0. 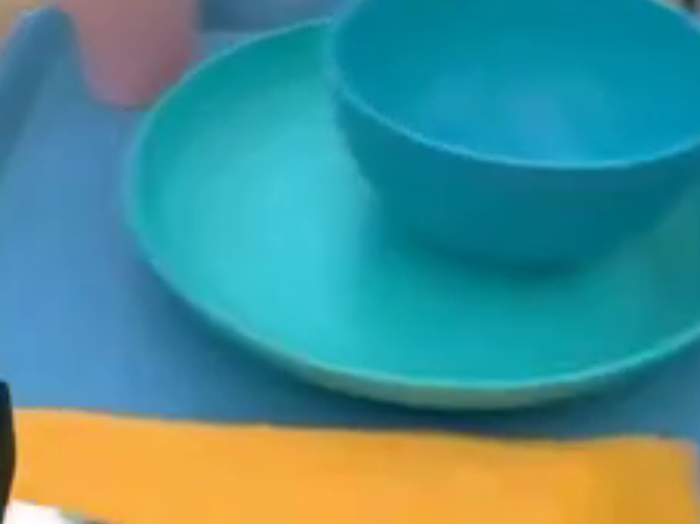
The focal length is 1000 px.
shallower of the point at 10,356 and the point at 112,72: The point at 10,356
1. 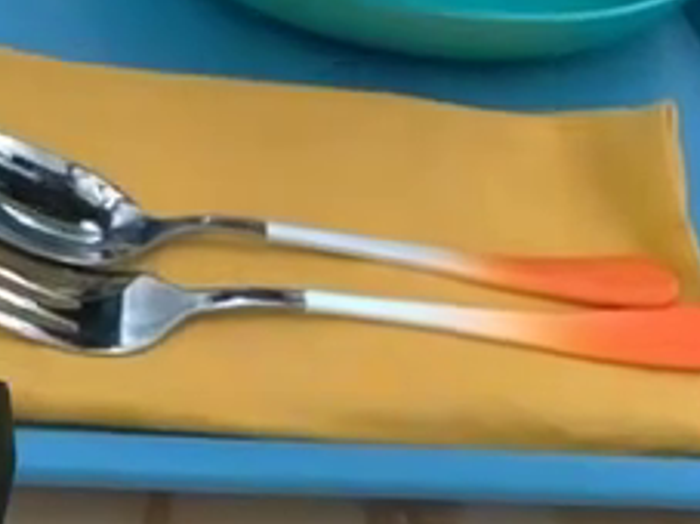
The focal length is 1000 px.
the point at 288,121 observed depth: 29.4 cm
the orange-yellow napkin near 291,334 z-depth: 24.4 cm
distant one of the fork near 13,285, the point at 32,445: The fork near 13,285
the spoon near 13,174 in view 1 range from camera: 24.1 cm
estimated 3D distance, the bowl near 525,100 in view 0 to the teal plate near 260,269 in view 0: 13.8 cm
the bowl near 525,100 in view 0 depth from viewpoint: 43.7 cm
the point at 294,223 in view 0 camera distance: 42.5 cm
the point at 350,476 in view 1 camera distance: 21.2 cm
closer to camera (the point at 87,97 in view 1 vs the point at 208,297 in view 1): The point at 208,297 in view 1
